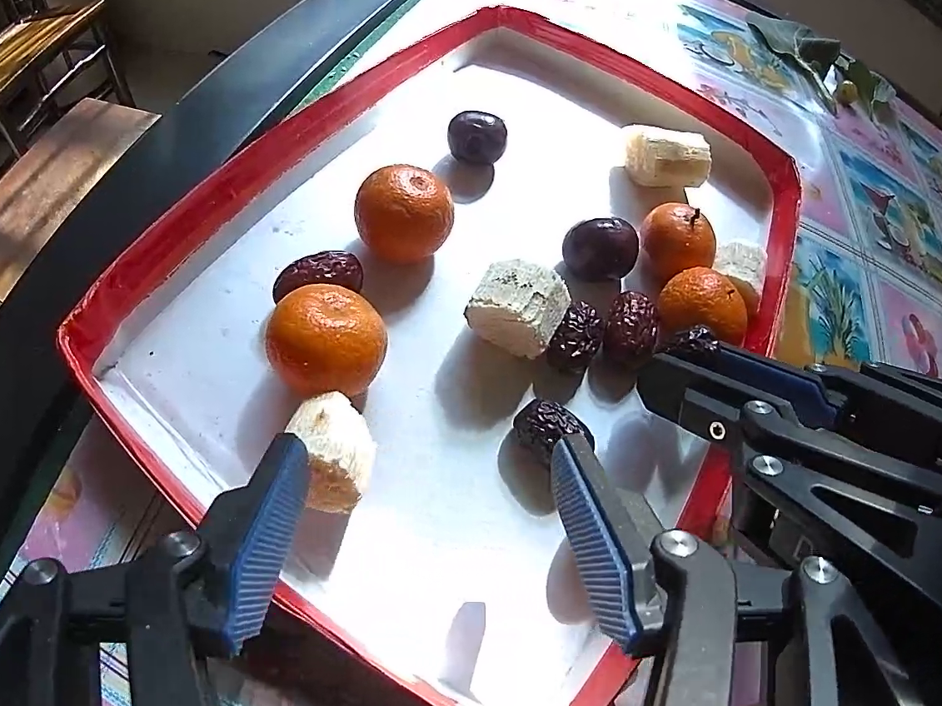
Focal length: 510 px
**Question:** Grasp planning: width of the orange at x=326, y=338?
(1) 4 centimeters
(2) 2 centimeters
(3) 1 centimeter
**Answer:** 1

